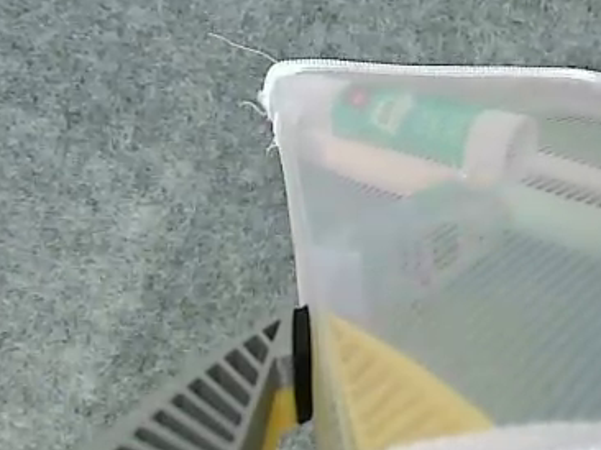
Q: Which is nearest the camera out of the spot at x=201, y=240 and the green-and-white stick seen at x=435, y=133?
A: the green-and-white stick seen at x=435, y=133
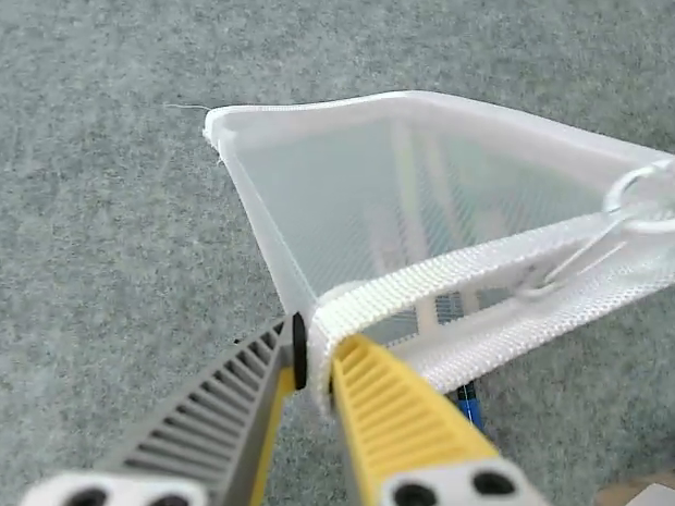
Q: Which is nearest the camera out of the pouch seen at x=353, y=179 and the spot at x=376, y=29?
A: the pouch seen at x=353, y=179
